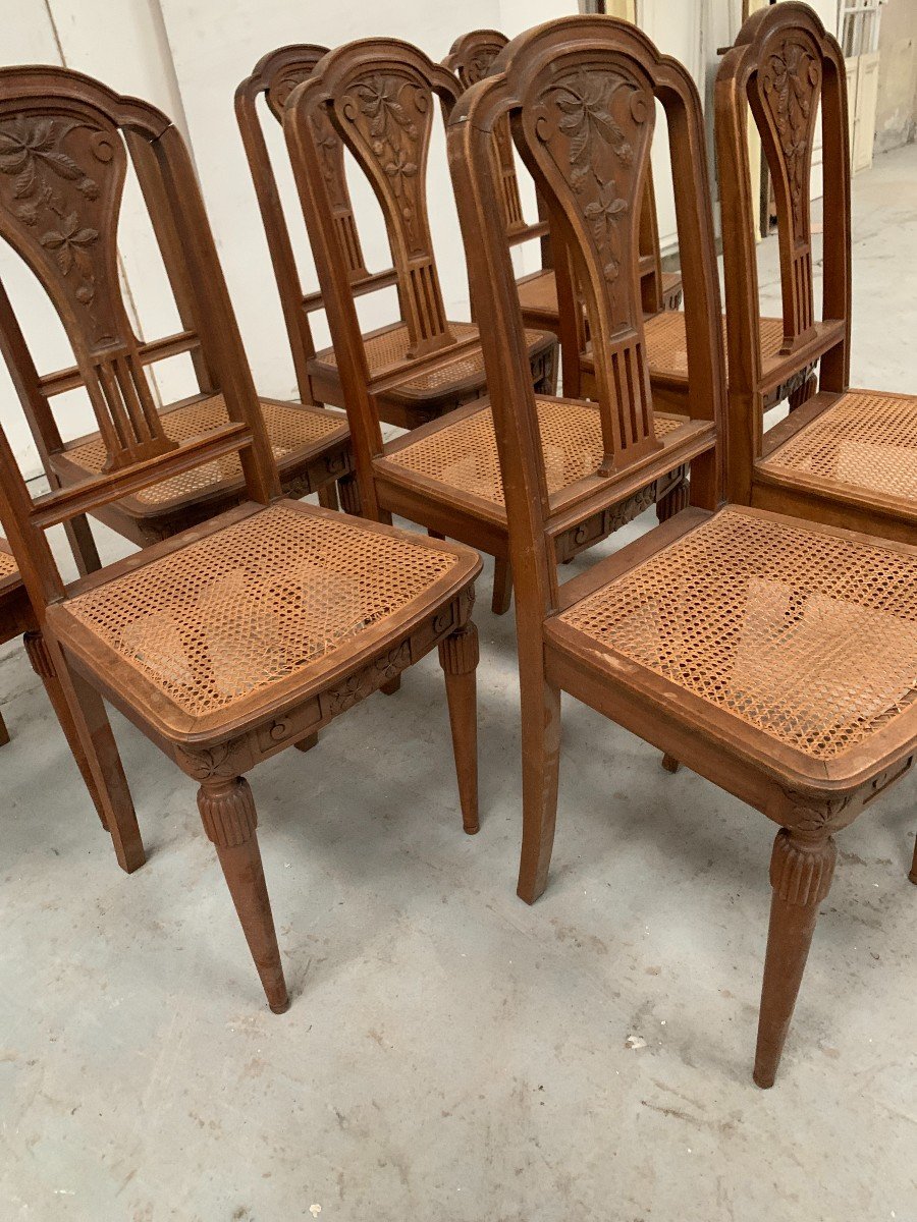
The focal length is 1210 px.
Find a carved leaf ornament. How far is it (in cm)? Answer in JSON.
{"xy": [794, 112], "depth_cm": 151.6}
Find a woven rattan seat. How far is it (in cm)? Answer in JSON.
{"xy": [253, 604], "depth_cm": 137.8}
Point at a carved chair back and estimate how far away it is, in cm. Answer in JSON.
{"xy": [600, 232], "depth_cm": 126.3}
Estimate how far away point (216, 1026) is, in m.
1.384
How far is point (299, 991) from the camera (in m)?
1.417
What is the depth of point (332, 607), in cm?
135.6
